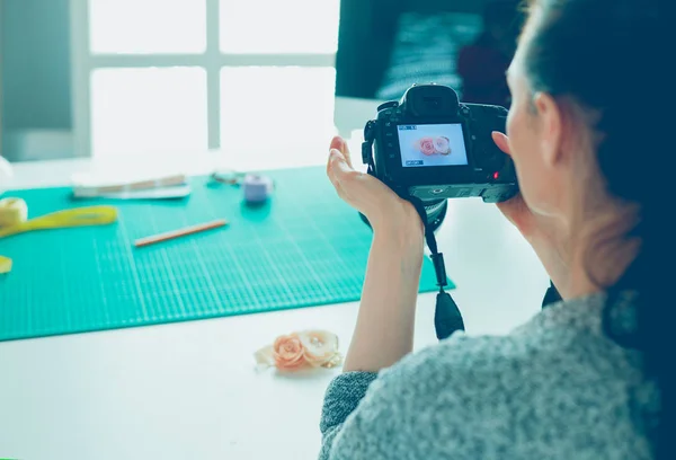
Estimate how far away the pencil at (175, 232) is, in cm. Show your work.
Edge pixels: (133, 244), (226, 221)
Real size parallel to the image plane: about 15.2 cm
Apparent size = sqrt((226 - 133)^2 + (244 - 221)^2) = 96 px
Focal length: about 860 px
Distance = focal length * real size / apparent size = 860 * 15.2 / 96 = 136.2 cm
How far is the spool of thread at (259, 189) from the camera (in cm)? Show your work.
Edge pixels: (256, 174), (256, 204)
Real size parallel to the image plane: about 5.5 cm
Apparent size = 204 - 174 = 30 px
Distance = focal length * real size / apparent size = 860 * 5.5 / 30 = 157.7 cm
